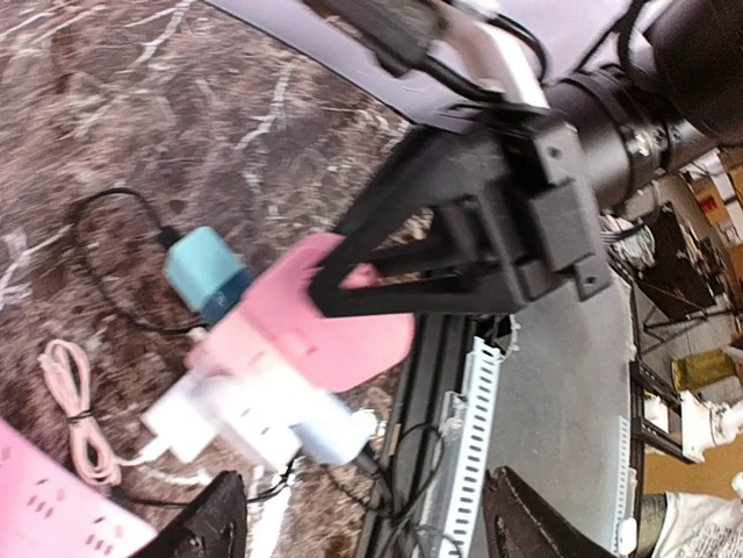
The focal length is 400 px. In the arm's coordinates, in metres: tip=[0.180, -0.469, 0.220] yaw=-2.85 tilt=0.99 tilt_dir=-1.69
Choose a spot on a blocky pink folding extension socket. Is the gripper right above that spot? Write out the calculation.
Blocky pink folding extension socket: pixel (55, 516)
Spot straight below the gripper: (220, 466)
Offset right in the picture ≈ -0.111 m
Offset up in the picture ≈ -0.046 m
Picture right, in the arm's axes = (cos(yaw), sin(yaw)) = (cos(-2.85), sin(-2.85)) = (-0.958, -0.287)
Picture up, in the arm's axes = (-sin(yaw), cos(yaw)) = (0.287, -0.958)
Move = offset right × picture right + offset up × picture up = -0.111 × (-0.958, -0.287) + (-0.046) × (0.287, -0.958) = (0.093, 0.076) m
Goal = tip + move = (0.180, -0.469) + (0.093, 0.076) = (0.273, -0.393) m
Length of the move = √(0.093² + 0.076²) = 0.120 m
Lined up (within 0.02 m)? 0.120 ≥ 0.02, so no
